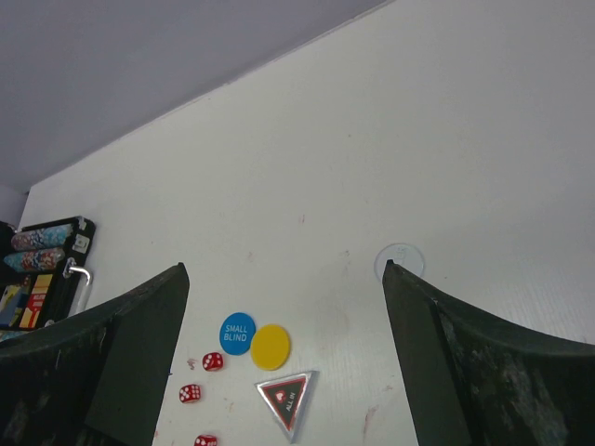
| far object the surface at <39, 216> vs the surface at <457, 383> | The surface at <39, 216> |
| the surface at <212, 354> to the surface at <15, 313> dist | 44.4 cm |
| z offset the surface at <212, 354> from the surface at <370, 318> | 6.4 cm |
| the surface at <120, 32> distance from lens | 56.5 cm |
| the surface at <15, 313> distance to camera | 63.6 cm |
